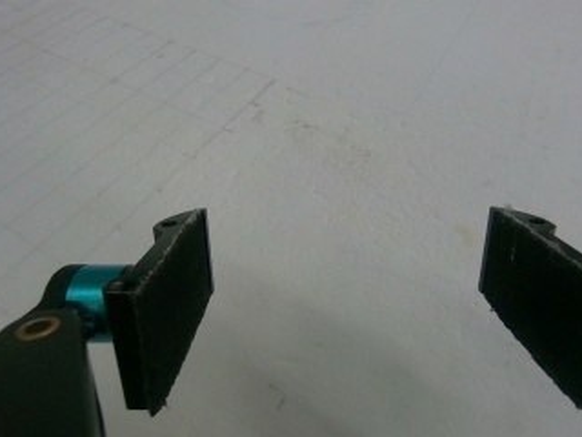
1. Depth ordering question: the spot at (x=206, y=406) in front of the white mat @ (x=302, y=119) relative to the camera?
Yes
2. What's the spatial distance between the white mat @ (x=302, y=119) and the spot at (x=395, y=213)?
Roughly 7.3 centimeters
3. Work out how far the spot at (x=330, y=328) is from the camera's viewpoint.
Roughly 14.0 centimeters
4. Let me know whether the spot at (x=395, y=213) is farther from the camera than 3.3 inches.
Yes
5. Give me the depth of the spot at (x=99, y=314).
Roughly 7.4 centimeters
